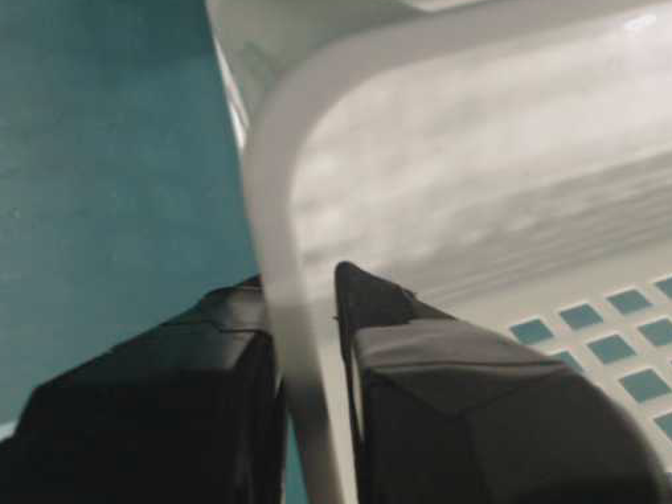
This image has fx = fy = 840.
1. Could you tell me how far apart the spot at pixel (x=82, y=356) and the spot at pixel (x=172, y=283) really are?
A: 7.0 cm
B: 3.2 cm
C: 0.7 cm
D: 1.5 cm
B
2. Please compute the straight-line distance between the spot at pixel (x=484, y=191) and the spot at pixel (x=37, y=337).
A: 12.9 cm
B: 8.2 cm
A
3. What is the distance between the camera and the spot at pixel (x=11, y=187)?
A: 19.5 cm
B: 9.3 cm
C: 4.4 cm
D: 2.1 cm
A
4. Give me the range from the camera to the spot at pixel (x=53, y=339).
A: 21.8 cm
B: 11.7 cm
A
